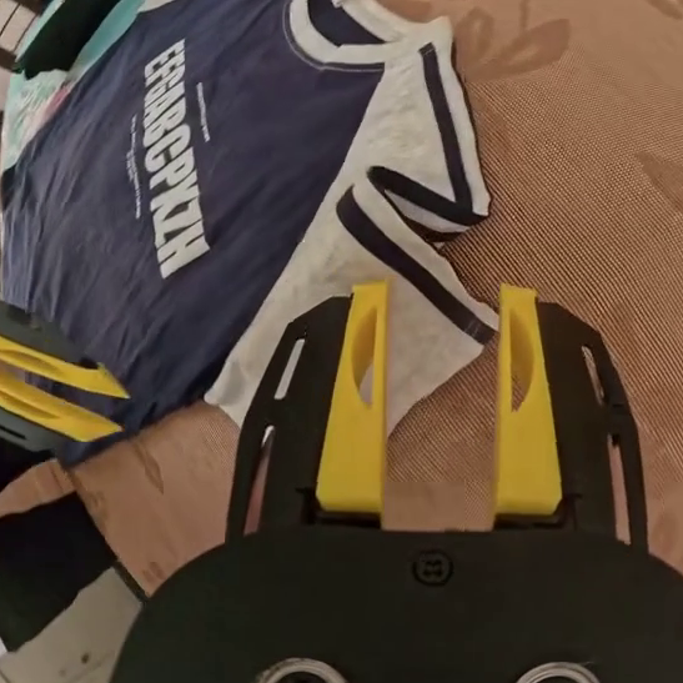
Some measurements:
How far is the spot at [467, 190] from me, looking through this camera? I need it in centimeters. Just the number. 17.7
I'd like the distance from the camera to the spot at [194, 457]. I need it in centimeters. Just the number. 28.0
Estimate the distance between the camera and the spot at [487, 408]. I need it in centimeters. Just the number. 18.8
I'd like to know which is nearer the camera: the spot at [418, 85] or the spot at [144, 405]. spot at [418, 85]
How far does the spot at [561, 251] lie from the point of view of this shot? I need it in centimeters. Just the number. 16.6
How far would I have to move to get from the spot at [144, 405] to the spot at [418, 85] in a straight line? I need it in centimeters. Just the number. 33.4
